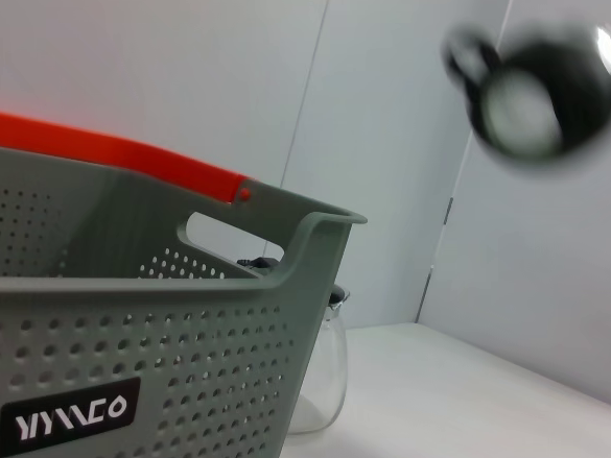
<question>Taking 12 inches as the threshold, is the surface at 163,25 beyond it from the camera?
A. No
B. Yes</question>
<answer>B. Yes</answer>
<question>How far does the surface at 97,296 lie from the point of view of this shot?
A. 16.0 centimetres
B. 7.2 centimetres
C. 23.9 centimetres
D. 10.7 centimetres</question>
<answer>C. 23.9 centimetres</answer>
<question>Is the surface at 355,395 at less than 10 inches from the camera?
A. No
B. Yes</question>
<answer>A. No</answer>
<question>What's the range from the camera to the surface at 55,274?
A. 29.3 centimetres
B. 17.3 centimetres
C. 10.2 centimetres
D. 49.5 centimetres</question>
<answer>D. 49.5 centimetres</answer>
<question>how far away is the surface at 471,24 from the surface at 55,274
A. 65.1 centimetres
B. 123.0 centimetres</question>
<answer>A. 65.1 centimetres</answer>
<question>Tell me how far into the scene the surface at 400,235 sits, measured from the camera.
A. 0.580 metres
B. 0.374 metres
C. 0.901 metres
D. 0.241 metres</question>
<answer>C. 0.901 metres</answer>
